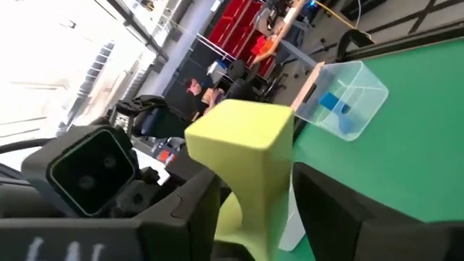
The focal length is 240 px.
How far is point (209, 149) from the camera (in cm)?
7.6
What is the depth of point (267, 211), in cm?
8.3
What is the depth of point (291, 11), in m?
2.264
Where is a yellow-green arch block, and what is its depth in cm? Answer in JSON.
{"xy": [239, 138], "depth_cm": 7.1}
